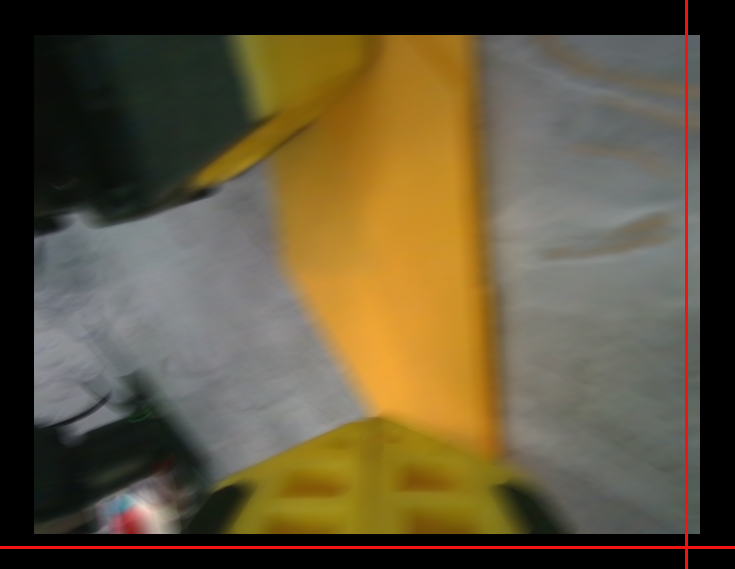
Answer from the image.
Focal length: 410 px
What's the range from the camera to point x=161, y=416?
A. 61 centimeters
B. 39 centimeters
B.
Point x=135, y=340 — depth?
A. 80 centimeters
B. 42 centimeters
B.
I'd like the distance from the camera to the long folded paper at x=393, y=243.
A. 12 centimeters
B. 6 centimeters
A.
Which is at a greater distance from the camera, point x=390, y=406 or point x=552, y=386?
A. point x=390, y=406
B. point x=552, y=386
A.
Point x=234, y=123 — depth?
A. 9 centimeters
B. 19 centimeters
A.
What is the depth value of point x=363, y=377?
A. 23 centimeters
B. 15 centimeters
B.
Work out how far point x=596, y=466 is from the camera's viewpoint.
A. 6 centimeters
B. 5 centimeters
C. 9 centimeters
C.
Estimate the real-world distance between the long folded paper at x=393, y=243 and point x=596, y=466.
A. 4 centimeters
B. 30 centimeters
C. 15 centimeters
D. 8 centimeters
D.
